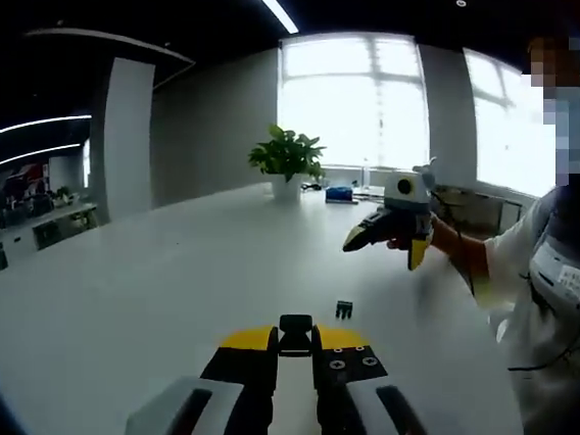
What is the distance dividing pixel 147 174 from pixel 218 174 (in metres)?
1.29

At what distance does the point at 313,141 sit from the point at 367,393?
103.2 cm

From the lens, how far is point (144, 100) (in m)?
2.48

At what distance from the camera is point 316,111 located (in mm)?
2328

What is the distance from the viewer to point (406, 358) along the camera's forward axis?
0.17 meters

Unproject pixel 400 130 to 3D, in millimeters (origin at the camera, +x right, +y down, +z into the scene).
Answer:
(1238, -986, 2056)

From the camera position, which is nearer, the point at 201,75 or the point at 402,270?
the point at 402,270

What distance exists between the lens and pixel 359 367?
0.07 metres

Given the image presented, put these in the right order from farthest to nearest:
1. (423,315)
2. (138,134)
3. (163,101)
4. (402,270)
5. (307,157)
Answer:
(163,101) > (138,134) > (307,157) > (402,270) > (423,315)

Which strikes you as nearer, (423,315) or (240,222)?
(423,315)

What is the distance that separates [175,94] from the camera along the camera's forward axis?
9.627ft

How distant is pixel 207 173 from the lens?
3024mm

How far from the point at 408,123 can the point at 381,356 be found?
2513 mm

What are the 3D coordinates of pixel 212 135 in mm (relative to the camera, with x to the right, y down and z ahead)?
(-1110, -1197, 2836)

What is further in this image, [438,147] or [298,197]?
[438,147]

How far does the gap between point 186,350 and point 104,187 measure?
10.919 ft

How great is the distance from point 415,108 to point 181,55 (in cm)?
318.5

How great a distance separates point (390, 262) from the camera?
0.39m

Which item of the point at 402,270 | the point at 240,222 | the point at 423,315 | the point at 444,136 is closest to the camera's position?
the point at 423,315

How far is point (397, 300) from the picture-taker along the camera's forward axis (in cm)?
27.0

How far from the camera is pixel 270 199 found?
1.08 meters

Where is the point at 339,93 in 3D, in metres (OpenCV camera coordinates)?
(0.575, -1.443, 2.171)

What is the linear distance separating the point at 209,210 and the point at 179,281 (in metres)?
0.58
